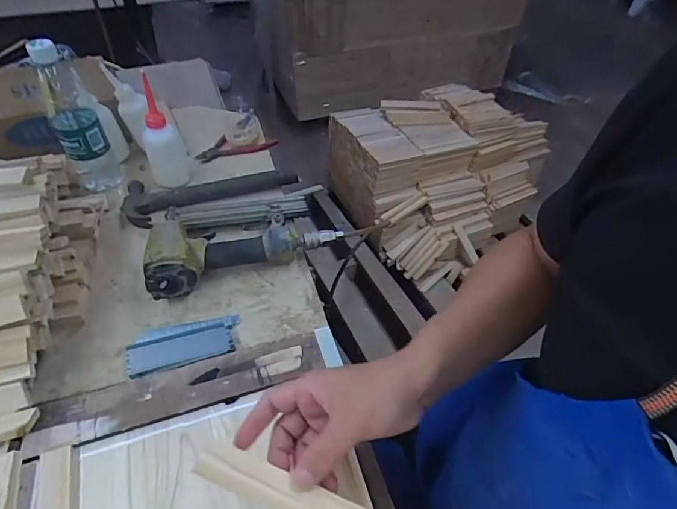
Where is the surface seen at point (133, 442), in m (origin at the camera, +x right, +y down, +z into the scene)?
(-0.207, 0.190, 0.431)

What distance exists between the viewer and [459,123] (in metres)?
1.399

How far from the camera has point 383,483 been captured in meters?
0.426

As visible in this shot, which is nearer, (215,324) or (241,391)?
(241,391)

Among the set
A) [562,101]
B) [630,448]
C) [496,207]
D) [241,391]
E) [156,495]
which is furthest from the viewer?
[562,101]

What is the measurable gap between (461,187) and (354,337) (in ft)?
2.052

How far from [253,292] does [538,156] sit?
4.469ft

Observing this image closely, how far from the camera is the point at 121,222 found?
65.7 cm

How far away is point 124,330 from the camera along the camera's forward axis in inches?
21.06

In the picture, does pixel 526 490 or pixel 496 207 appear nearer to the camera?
pixel 526 490

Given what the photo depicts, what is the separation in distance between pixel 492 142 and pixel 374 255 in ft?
1.739

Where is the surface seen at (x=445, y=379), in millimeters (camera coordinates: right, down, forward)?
(91, 106, 365)

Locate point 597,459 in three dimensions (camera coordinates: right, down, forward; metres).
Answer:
(0.142, 0.113, 0.235)

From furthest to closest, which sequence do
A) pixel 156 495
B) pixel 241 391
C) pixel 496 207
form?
pixel 496 207 → pixel 241 391 → pixel 156 495

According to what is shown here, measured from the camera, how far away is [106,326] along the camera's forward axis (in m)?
0.538

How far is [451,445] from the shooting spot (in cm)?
47.8

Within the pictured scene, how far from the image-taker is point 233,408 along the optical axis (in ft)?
1.487

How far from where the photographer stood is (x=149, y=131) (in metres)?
0.655

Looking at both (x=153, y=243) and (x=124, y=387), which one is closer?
(x=124, y=387)

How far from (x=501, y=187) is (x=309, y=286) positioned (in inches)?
39.73

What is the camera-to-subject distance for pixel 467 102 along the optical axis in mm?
1447

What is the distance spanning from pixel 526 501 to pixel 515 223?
1.321m

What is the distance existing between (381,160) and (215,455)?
1.079m
